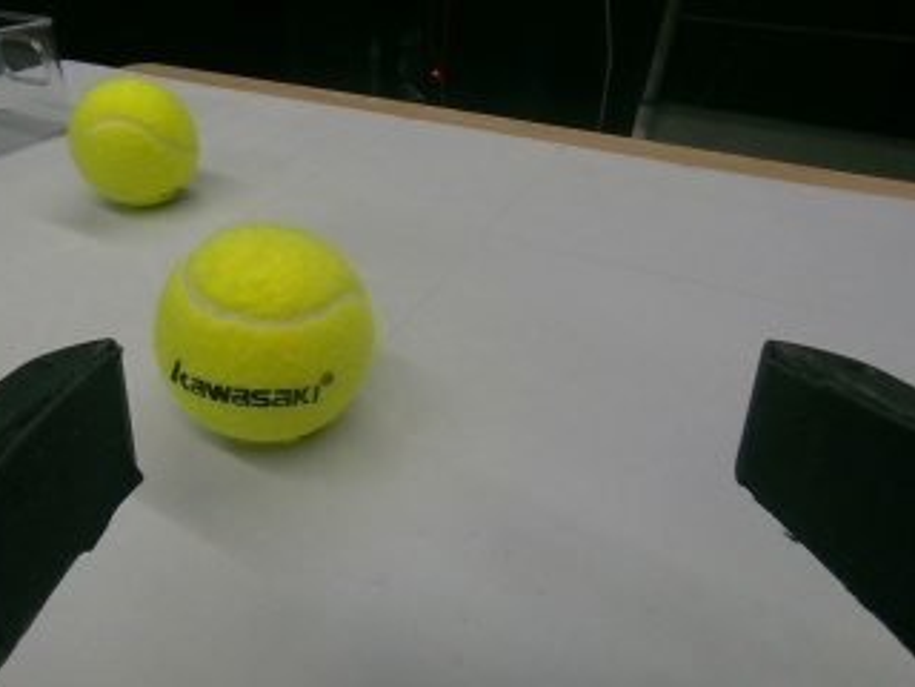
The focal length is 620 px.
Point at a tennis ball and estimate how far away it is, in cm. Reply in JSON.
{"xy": [264, 307], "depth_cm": 16.6}
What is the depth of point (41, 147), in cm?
42.2
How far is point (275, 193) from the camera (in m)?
0.358
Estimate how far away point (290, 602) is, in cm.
15.6
